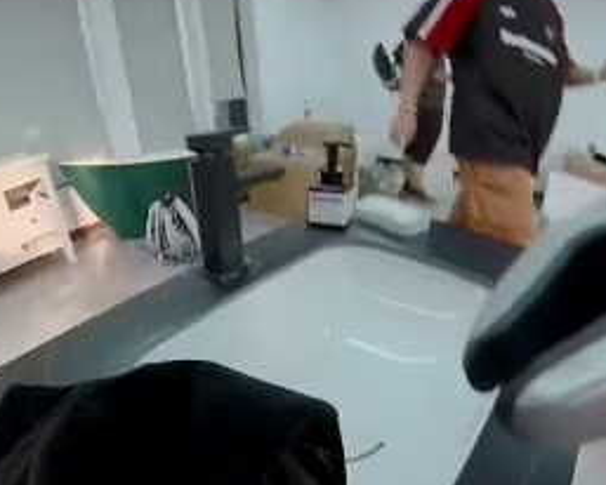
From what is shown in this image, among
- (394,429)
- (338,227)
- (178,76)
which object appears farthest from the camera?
(178,76)

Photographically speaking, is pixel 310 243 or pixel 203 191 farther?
pixel 310 243

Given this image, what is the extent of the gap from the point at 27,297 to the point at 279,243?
6.715 feet

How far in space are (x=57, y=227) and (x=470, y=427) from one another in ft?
8.406

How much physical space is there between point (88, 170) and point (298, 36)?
3365 mm

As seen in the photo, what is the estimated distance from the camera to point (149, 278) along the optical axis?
201.2cm

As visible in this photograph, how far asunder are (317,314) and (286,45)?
15.109 ft

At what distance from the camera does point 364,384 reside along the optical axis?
317mm

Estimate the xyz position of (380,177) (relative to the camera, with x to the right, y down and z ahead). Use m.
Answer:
(0.709, -0.596, 3.467)

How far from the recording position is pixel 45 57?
2.318 meters

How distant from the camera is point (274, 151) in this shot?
3093 mm

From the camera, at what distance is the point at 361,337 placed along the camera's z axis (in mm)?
383

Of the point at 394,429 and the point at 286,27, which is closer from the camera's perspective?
the point at 394,429

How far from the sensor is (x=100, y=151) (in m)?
2.857

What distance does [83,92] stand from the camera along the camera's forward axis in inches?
104.16

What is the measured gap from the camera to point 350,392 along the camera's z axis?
0.307 meters

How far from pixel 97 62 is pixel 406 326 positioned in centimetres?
326.5

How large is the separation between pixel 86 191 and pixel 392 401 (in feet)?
8.489

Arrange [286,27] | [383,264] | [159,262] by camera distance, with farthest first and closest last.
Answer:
[286,27] > [159,262] > [383,264]

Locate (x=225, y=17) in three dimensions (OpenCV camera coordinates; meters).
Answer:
(-0.688, -2.441, 3.709)

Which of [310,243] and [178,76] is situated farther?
[178,76]

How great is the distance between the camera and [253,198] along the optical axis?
3.114 metres

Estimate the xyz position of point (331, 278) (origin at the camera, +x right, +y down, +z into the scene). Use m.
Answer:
(0.038, 0.047, 0.488)
